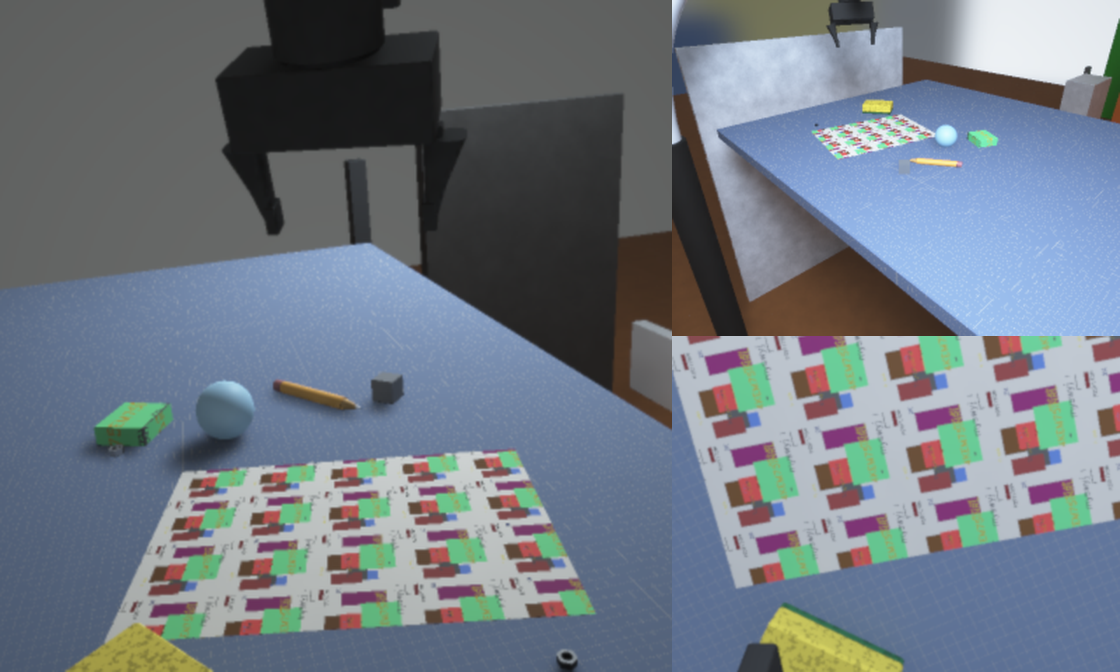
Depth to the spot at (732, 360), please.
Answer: around 0.362 m
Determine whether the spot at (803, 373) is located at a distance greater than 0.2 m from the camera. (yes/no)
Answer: yes
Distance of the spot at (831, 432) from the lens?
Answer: around 0.368 m
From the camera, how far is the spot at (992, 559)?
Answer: around 0.381 m
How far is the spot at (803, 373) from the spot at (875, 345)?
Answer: around 0.050 m
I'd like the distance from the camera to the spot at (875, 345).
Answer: around 0.347 m
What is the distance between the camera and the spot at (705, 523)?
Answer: around 0.398 m
